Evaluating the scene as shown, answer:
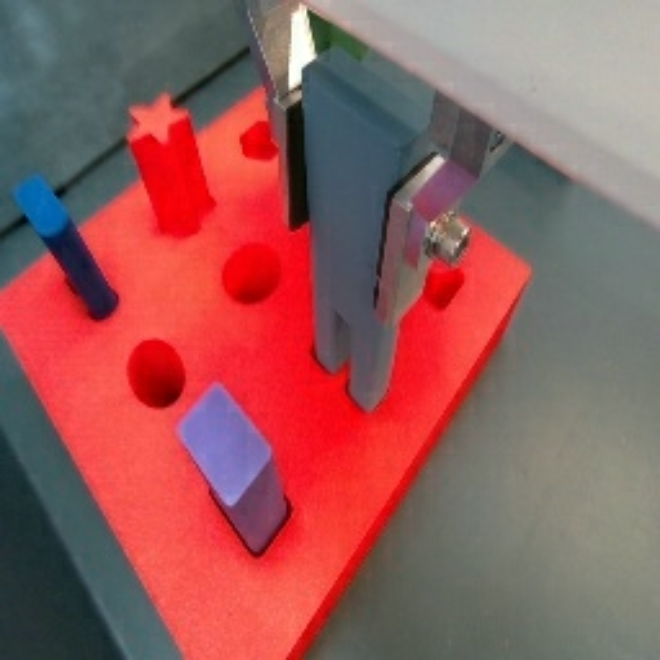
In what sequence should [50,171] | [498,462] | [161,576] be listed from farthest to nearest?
[50,171], [498,462], [161,576]

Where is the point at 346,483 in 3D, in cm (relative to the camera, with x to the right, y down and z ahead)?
(1.1, 5.2, 18.7)

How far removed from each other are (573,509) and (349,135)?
212mm

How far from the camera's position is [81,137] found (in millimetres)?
349

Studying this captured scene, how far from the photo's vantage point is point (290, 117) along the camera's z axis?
12.8 cm

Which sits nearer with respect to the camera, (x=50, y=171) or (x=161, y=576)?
(x=161, y=576)

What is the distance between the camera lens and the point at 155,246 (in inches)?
9.94

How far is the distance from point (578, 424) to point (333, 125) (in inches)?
8.75

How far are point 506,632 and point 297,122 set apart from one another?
0.683 ft

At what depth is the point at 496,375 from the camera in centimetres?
26.6

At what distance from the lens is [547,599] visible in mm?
210

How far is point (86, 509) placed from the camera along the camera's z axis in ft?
0.771

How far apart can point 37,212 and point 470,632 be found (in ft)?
0.876

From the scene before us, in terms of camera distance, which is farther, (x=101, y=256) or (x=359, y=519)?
(x=101, y=256)

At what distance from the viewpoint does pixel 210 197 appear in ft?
0.863

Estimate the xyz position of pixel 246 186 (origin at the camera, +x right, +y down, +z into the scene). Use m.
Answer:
(-0.051, -0.074, 0.273)

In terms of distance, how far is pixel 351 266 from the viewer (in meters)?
0.151

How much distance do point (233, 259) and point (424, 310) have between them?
0.384ft

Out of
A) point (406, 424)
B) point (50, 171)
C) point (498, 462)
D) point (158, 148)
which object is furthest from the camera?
point (50, 171)

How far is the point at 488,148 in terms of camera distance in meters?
0.092

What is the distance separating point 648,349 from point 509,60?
0.282 metres

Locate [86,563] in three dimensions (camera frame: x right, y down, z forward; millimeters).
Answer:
(-131, 96, 223)

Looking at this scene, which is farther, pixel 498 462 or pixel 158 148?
pixel 498 462
